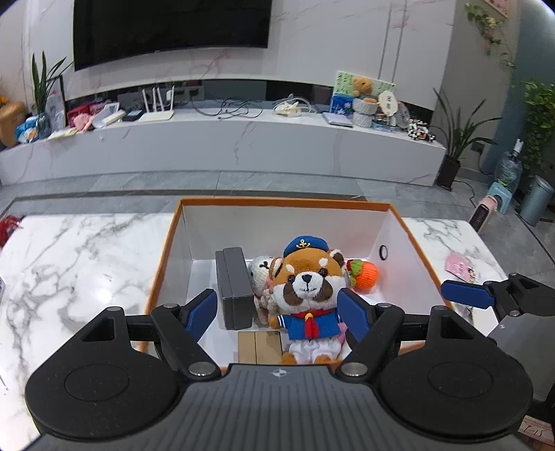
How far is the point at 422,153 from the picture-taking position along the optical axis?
4.584 ft

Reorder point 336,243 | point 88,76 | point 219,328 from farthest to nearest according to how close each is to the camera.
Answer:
point 88,76 → point 336,243 → point 219,328

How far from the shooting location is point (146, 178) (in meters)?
1.314

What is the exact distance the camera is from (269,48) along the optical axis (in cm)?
118.3

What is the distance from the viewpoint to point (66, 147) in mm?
1146

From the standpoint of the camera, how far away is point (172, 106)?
1285 mm

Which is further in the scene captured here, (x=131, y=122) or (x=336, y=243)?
(x=131, y=122)

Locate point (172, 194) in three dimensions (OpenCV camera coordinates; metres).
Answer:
(-0.536, -0.188, 1.219)

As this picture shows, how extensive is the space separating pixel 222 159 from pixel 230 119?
9.21 inches

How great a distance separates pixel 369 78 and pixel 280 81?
1.774 feet

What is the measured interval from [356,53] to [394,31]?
31.4 cm

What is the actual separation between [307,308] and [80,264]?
38.5 cm

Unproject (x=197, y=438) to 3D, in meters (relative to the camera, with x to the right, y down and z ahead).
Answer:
(-0.016, 0.040, 0.037)

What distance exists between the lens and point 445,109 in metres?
1.343

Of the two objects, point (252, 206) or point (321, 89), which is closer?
point (252, 206)

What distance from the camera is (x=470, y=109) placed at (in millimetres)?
1378

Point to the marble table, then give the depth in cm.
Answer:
(80, 250), 37.0 cm

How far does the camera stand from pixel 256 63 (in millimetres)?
1242
